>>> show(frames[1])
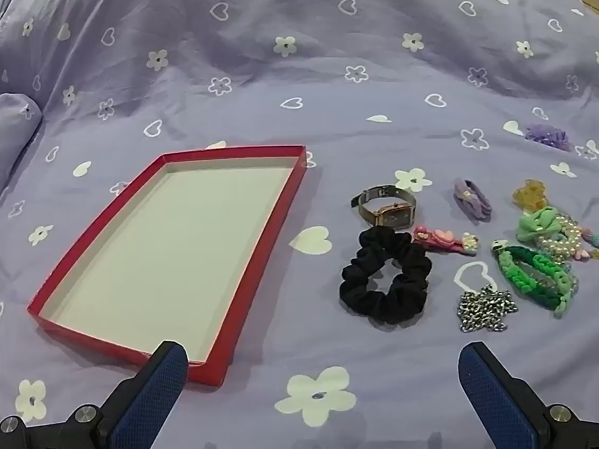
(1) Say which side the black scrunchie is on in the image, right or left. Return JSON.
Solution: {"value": "right"}
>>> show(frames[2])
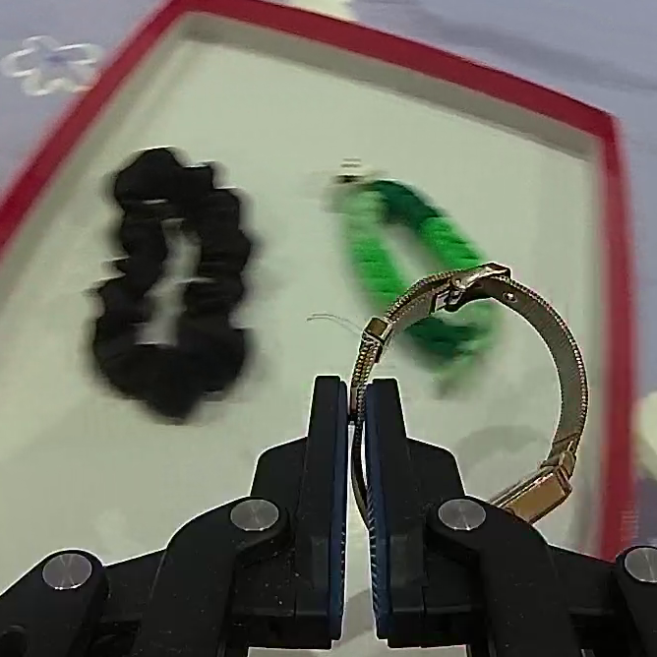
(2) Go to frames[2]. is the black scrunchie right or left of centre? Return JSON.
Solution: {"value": "left"}
